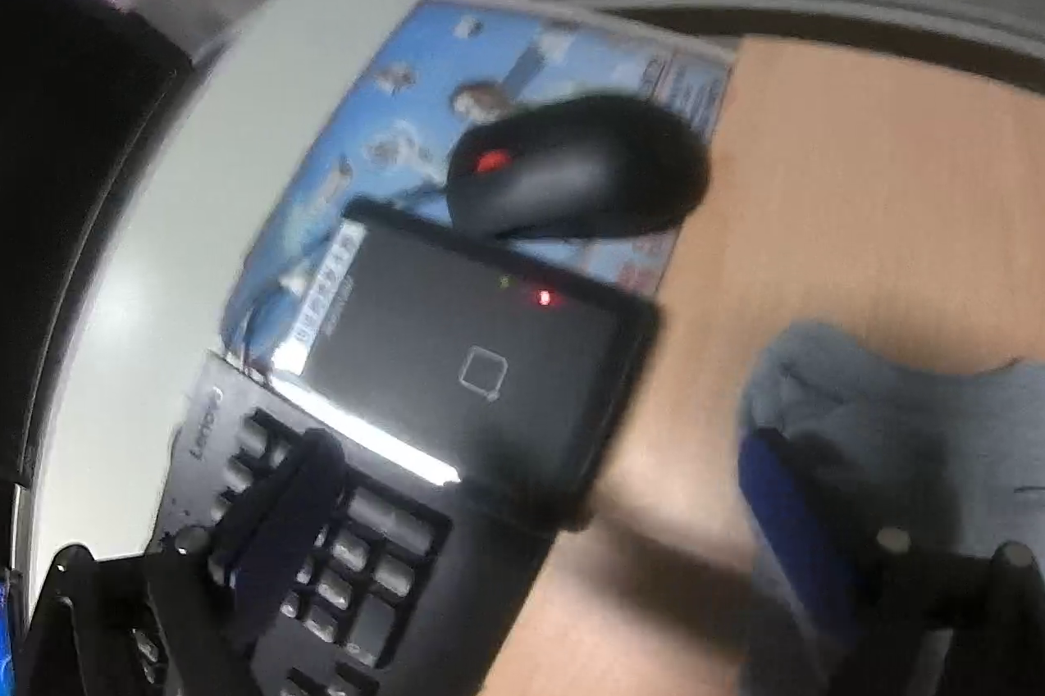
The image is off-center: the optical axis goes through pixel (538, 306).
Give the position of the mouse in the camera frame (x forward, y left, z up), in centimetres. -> (17.8, -1.8, 4.7)
